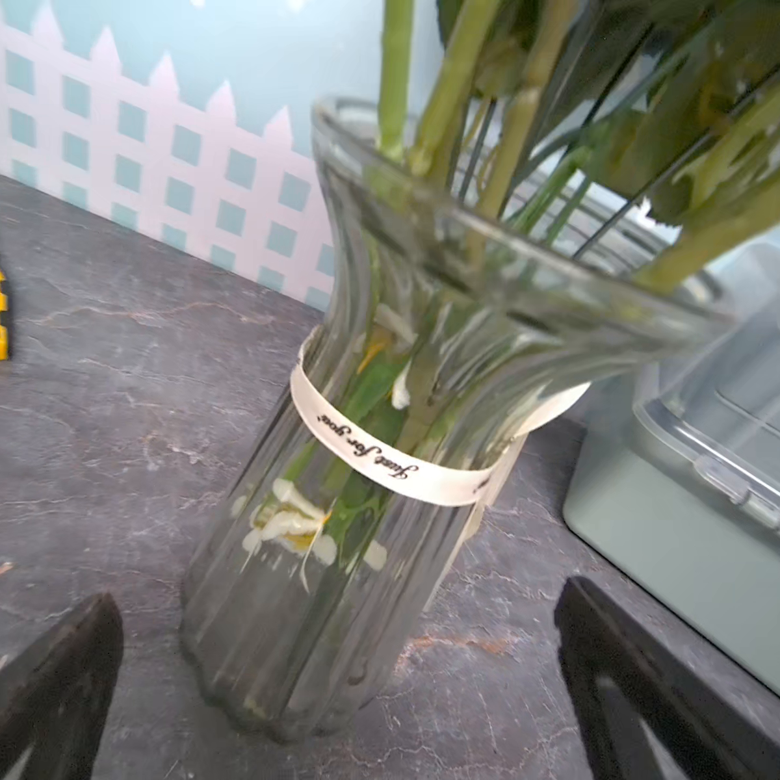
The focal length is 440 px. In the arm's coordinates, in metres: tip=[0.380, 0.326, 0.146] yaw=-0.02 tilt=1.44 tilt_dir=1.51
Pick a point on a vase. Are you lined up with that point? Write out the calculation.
Vase: pixel (272, 648)
Going straight down, the gripper lands: below the image
Offset right in the image ≈ 0.001 m
Offset up in the image ≈ 0.030 m
Image right, in the arm's axes = (cos(yaw), sin(yaw)) = (cos(-0.02), sin(-0.02)) = (1.000, -0.020)
Image up, in the arm's axes = (-sin(yaw), cos(yaw)) = (0.020, 1.000)
Move = offset right × image right + offset up × image up = 0.001 × (1.000, -0.020) + 0.030 × (0.020, 1.000) = (0.002, 0.030) m
Target = tip + move = (0.380, 0.326) + (0.002, 0.030) = (0.382, 0.356) m
Length of the move = √(0.002² + 0.030²) = 0.030 m
Lined up (within 0.02 m)? 0.030 ≥ 0.02, so no
